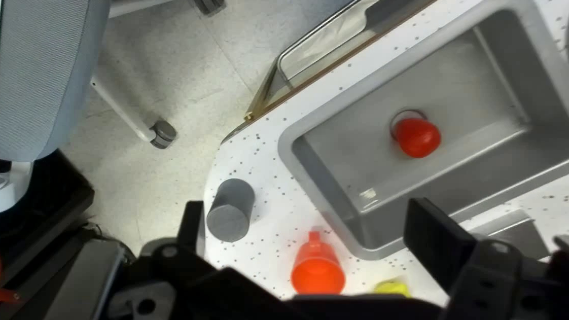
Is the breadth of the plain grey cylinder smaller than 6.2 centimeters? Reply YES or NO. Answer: YES.
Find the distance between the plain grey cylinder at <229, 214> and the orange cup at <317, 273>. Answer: ~11.7 centimeters.
